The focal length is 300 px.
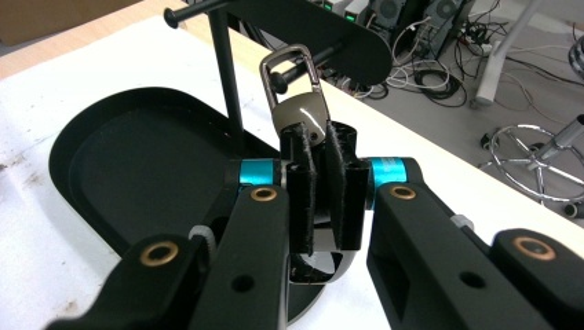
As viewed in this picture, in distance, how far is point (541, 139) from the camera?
3.902ft

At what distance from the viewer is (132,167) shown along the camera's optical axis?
1.004ft

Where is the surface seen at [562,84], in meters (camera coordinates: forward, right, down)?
(1.449, 1.320, -0.391)

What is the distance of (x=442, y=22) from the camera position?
1320 mm

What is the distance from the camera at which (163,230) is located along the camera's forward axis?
0.876 ft

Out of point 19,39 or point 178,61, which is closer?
point 178,61

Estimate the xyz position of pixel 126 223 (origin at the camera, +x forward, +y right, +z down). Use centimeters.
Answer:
(27.0, -15.0, 5.3)

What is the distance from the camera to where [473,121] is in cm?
128.1

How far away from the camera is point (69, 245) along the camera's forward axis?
0.259m

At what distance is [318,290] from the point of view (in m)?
0.238

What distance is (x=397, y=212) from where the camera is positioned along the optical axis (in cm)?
6.8

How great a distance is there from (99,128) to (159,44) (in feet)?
0.564

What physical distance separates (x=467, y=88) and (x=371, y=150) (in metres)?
1.341

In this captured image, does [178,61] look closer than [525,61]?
Yes

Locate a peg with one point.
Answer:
[278,79]

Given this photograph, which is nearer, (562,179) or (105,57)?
(105,57)

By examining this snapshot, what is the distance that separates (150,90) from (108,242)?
17.4 cm

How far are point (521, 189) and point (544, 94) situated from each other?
0.670 m

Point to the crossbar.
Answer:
(324, 35)

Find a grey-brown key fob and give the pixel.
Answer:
(300, 114)
